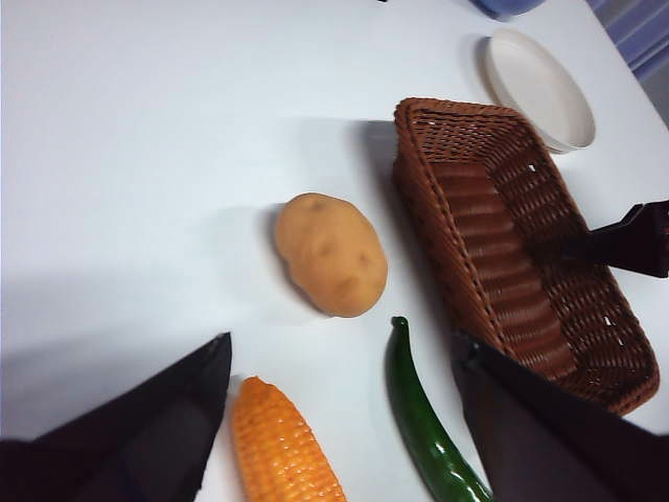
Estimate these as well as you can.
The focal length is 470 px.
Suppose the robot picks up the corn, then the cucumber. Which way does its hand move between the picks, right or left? right
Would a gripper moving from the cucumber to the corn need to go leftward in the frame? yes
